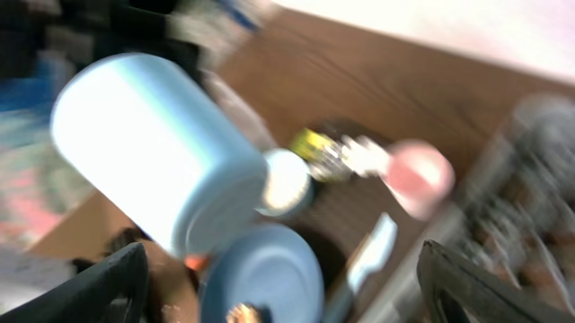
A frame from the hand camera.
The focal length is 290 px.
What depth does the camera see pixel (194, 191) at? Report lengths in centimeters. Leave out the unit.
11.4
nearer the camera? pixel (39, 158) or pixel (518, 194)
pixel (518, 194)
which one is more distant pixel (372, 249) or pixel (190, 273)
pixel (190, 273)
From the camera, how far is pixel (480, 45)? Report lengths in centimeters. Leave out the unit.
48.1
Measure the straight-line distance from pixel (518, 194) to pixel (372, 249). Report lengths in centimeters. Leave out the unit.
19.4
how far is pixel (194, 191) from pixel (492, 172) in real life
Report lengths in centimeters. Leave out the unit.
31.9
